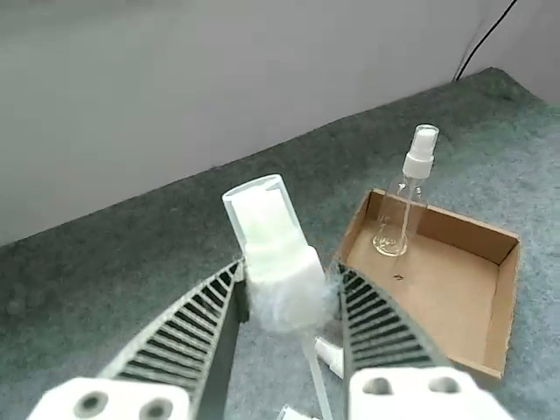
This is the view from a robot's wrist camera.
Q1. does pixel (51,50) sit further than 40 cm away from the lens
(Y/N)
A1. N.

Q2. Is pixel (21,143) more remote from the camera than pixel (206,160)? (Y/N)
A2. N.

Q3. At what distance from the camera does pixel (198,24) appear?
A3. 37.0 cm.

